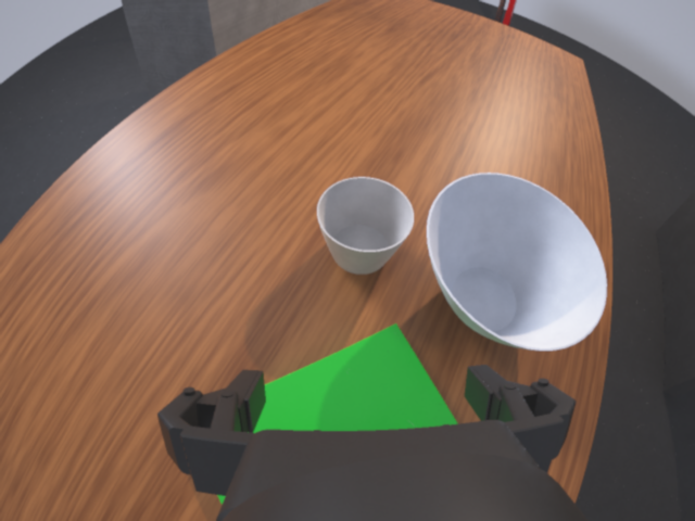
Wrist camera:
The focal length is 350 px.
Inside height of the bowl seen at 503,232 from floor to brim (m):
0.073
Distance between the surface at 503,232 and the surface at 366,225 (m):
0.118
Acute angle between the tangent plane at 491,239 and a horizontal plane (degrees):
60
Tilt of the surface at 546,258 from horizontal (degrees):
61
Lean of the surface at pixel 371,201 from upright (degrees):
13
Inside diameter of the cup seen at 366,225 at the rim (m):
0.068
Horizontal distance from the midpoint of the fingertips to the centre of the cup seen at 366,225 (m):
0.133
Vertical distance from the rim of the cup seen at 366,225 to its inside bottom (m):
0.047
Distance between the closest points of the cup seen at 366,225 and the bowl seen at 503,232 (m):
0.017
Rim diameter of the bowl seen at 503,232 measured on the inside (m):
0.137
